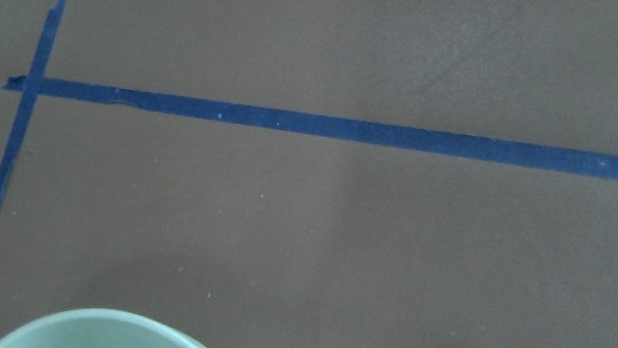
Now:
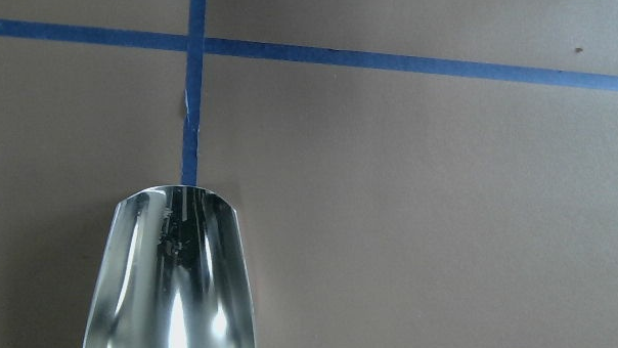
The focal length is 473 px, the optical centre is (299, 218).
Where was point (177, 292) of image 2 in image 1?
out of view
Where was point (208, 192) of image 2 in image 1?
out of view
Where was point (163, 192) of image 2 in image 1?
out of view
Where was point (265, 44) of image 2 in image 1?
out of view
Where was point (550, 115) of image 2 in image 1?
out of view
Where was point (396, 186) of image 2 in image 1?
out of view
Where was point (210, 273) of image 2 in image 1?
out of view
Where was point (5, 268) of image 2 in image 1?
out of view
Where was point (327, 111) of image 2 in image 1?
out of view
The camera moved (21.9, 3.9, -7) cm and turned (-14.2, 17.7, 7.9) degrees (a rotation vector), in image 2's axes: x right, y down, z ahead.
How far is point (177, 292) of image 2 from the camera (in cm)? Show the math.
In image 1: out of view, so can't triangulate
Estimated depth ≈ 28.5 cm
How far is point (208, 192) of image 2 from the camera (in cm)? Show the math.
In image 1: out of view, so can't triangulate
Estimated depth ≈ 30.0 cm
